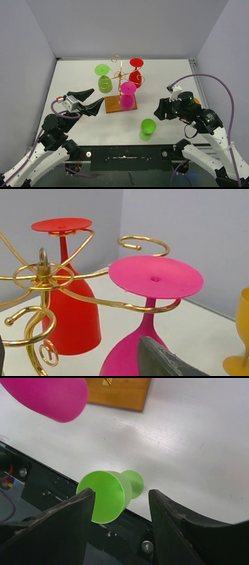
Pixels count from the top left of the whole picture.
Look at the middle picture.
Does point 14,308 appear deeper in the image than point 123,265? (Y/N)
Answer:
Y.
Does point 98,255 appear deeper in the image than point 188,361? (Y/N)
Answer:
Y.
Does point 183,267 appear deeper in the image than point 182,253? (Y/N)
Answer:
N.
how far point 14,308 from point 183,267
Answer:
Roughly 64.0 centimeters.
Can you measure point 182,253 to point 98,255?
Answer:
Roughly 26.0 centimeters.
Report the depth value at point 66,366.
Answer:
Roughly 65.4 centimeters.
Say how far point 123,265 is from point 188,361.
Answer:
Roughly 47.7 centimeters.
